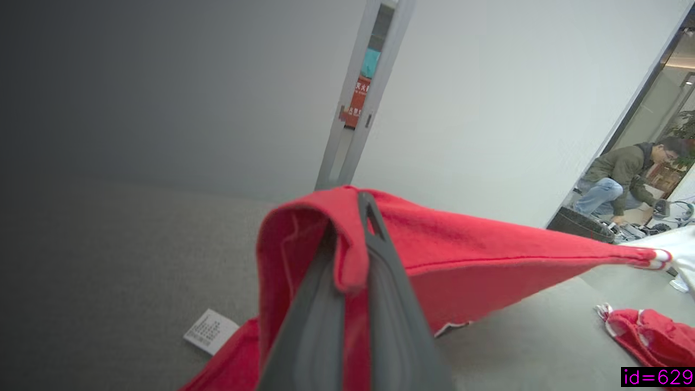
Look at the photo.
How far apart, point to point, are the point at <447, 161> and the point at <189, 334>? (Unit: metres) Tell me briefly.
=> I'd say 0.757 m.
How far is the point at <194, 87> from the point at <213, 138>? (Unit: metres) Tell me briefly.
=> About 0.112 m, straight-line.
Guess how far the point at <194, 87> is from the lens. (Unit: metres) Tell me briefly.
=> Roughly 0.534 m from the viewpoint.
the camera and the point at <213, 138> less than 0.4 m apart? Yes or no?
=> no
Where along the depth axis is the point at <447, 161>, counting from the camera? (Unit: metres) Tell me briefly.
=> That's 0.801 m.
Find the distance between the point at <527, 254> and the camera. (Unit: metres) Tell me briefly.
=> Depth: 0.125 m.
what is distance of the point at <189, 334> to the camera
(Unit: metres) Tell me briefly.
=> It's 0.203 m away.
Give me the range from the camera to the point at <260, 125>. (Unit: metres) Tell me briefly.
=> About 0.610 m from the camera.
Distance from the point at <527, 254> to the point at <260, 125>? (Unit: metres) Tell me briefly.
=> Best guess: 0.588 m.
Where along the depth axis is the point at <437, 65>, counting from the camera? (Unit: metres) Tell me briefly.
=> Its depth is about 0.658 m.
